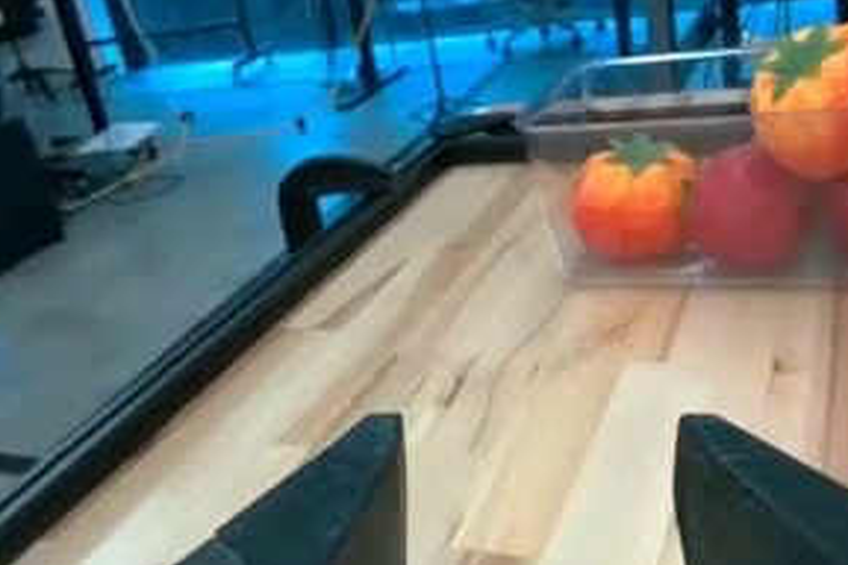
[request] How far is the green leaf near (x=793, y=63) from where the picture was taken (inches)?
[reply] Roughly 18.8 inches.
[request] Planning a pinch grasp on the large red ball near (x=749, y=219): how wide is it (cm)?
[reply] Roughly 5.8 centimetres.
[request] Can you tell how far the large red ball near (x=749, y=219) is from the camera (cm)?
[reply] Roughly 50.7 centimetres.
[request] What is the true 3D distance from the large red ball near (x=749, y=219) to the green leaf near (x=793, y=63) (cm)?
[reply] Roughly 8.3 centimetres.
